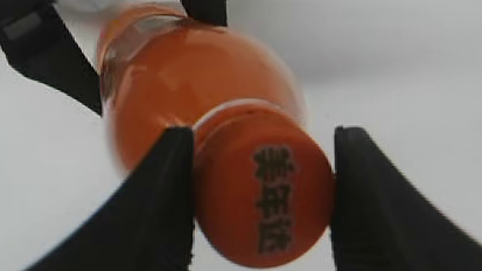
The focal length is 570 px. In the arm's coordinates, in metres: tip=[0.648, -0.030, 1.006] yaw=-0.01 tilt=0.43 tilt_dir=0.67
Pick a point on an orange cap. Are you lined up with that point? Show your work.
Orange cap: pixel (264, 199)
Where the gripper would land: (265, 174)
Gap right in the image ~ -0.004 m
Gap up in the image ~ 0.000 m
Image right, in the arm's axes = (cos(yaw), sin(yaw)) = (cos(-0.01), sin(-0.01)) = (1.000, -0.010)
Image up, in the arm's axes = (-sin(yaw), cos(yaw)) = (0.010, 1.000)
Move = gap right * image right + gap up * image up = -0.004 * (1.000, -0.010) + 0.000 * (0.010, 1.000) = (-0.004, 0.000) m
New position = tip + move = (0.648, -0.030) + (-0.004, 0.000) = (0.644, -0.030) m
Distance to move = sqrt((-0.004)**2 + 0.000**2) = 0.004 m
Lined up (within 0.02 m)? 0.004 < 0.02, so yes
